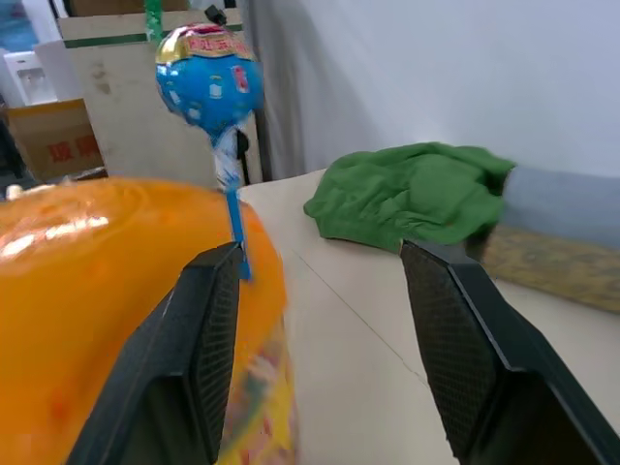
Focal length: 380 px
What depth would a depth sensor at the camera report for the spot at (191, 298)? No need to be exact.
approx. 7 cm

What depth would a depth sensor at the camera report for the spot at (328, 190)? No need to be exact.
approx. 56 cm

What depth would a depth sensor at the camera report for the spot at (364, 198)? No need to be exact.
approx. 53 cm

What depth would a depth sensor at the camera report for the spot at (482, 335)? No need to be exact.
approx. 6 cm

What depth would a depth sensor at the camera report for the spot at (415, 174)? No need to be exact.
approx. 54 cm

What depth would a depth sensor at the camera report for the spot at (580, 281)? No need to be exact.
approx. 38 cm

